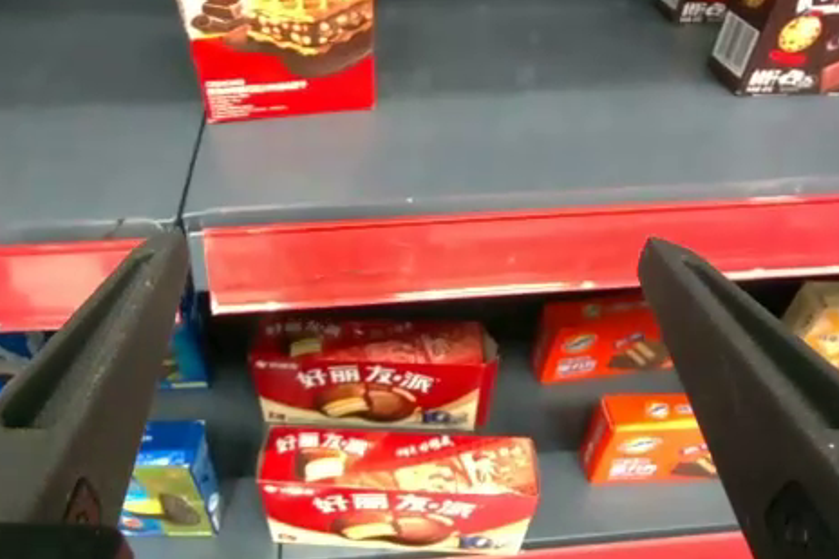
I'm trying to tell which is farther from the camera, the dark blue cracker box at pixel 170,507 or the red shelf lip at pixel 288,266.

The dark blue cracker box.

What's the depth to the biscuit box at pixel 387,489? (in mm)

466 millimetres.

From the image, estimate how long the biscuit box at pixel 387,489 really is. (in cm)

21.9 centimetres.

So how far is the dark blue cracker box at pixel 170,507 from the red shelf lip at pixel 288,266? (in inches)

13.6 inches.

